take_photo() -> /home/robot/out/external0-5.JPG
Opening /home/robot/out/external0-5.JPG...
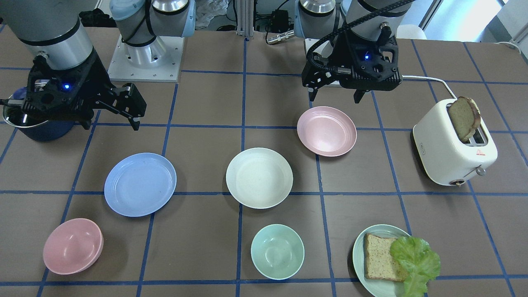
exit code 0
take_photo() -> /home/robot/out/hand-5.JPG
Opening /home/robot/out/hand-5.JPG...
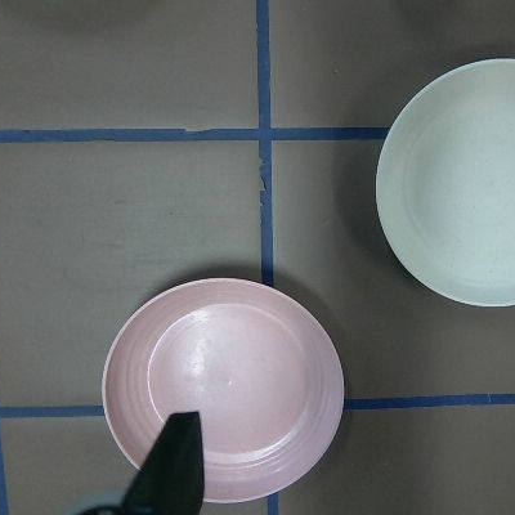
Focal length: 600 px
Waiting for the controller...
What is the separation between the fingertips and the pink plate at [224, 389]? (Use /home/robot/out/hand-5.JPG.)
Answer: 40.5 cm.
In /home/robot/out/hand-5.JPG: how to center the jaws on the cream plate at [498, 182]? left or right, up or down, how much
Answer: You'd go 12.7 cm right and 4.3 cm up.
